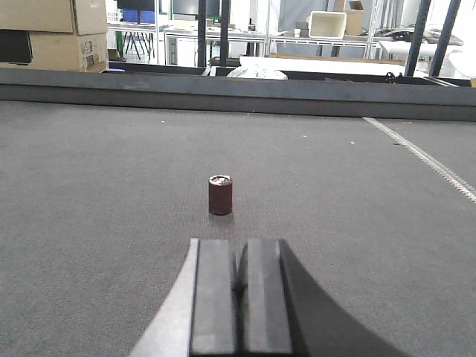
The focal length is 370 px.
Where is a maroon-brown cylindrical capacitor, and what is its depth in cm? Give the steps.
Pixel: (220, 184)
Edges: (220, 175), (220, 214)
Apparent span = 214 - 175 = 39 px
Physical span: about 4.9 cm
Depth = focal length * physical span / apparent span = 370 * 4.9 / 39 = 46.5 cm
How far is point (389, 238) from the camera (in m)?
0.432
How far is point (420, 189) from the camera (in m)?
0.559
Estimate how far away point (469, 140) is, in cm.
79.3
